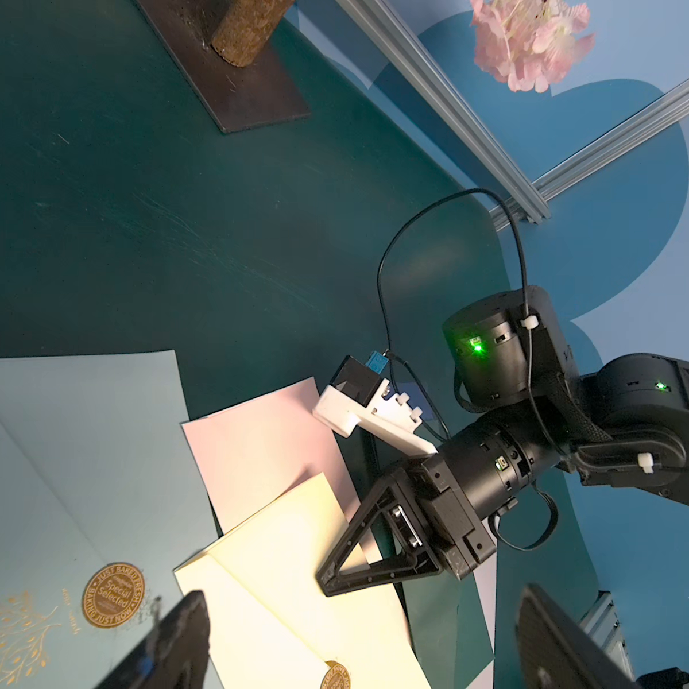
If a spotlight sweeping sideways lit the cream envelope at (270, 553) first and then the gold seal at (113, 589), which way was it moving, right or left?
Options: right | left
left
A horizontal scan of the image sees the cream envelope before the gold seal. At which edge, right or left, does the scan finish?
Options: left | right
left
